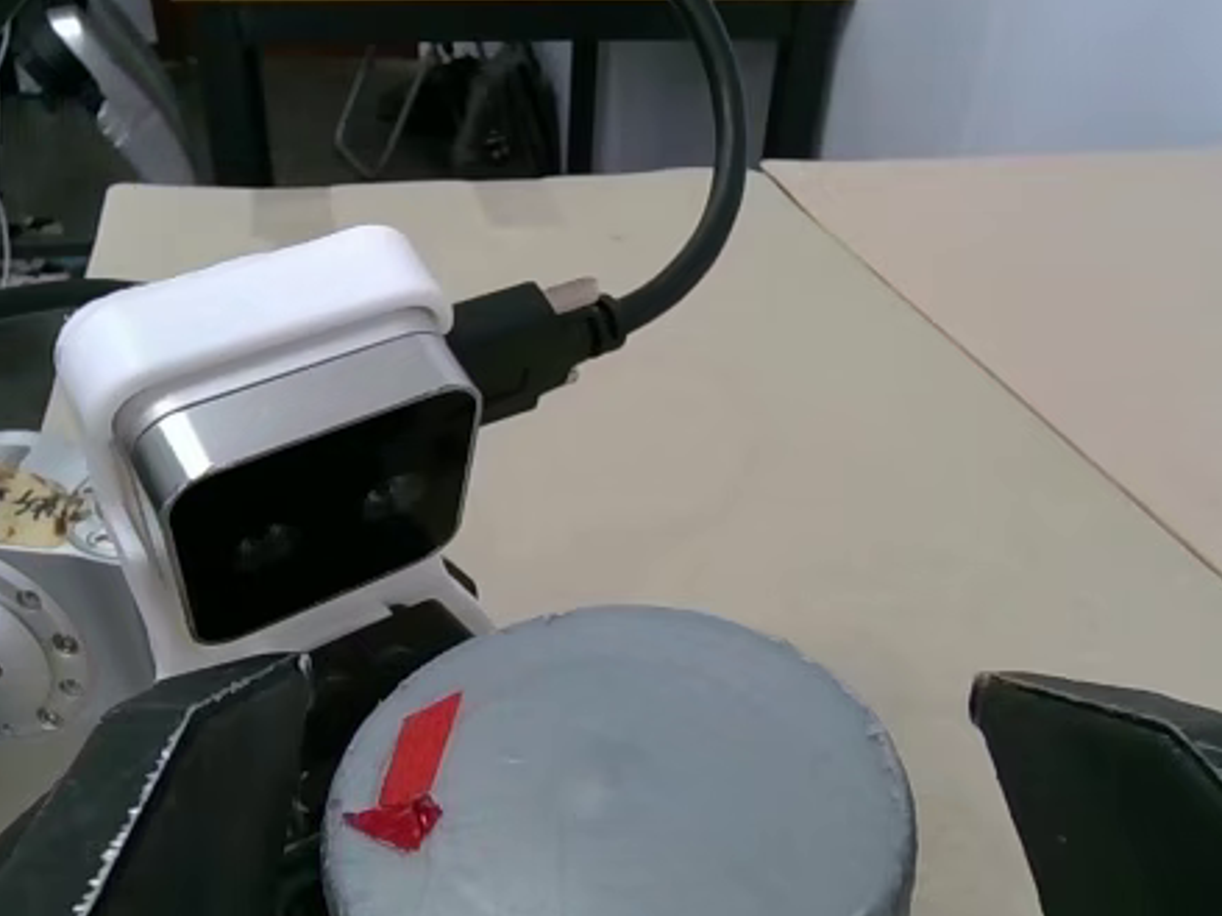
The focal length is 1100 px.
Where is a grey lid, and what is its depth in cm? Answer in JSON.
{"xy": [652, 897], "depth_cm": 8.3}
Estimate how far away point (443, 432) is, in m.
0.14
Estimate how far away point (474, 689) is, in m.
0.10
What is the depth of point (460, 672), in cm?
10.6
